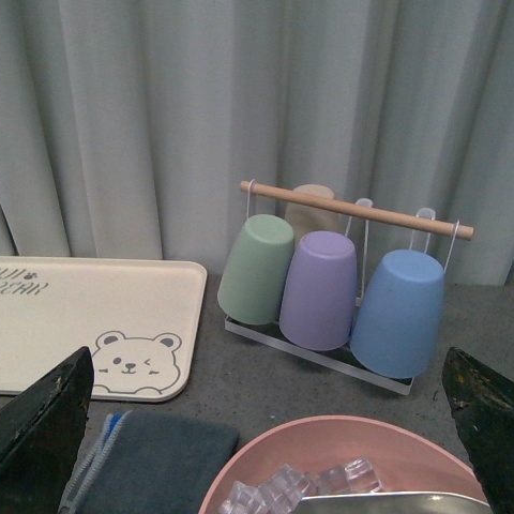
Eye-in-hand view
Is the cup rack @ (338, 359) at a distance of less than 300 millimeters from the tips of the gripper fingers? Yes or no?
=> No
